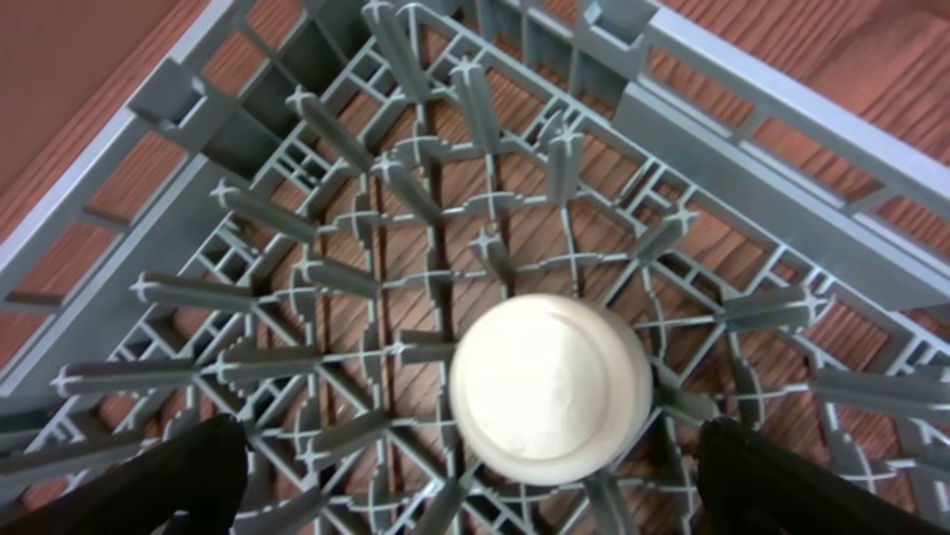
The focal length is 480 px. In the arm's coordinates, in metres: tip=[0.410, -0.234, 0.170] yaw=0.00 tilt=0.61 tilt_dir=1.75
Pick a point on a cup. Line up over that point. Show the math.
Cup: at (549, 390)
Where the gripper would land: (490, 413)
Error right in the picture ≈ 0.016 m
Error up in the picture ≈ 0.007 m
Picture right, in the arm's axes = (cos(yaw), sin(yaw)) = (cos(0.00), sin(0.00)) = (1.000, 0.000)
Picture up, in the arm's axes = (-sin(yaw), cos(yaw)) = (0.000, 1.000)
Move = error right × picture right + error up × picture up = 0.016 × (1.000, 0.000) + 0.007 × (0.000, 1.000) = (0.016, 0.007) m
New position = tip + move = (0.410, -0.234) + (0.016, 0.007) = (0.426, -0.227) m
Length of the move = √(0.016² + 0.007²) = 0.017 m
Already lined up (within 0.02 m)? 0.017 < 0.02, so yes
